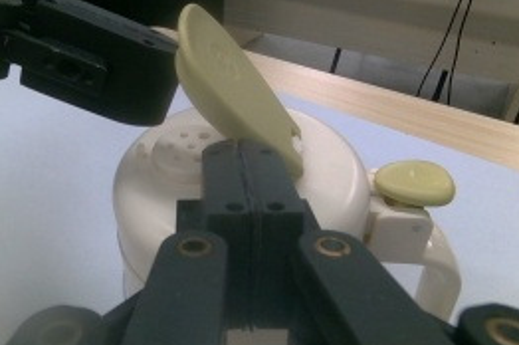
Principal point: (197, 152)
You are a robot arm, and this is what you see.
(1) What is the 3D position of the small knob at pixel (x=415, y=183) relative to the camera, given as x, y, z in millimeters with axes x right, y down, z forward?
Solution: (63, 9, 124)
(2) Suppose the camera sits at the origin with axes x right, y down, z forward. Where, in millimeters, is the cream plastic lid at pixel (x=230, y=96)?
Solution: (8, -13, 104)
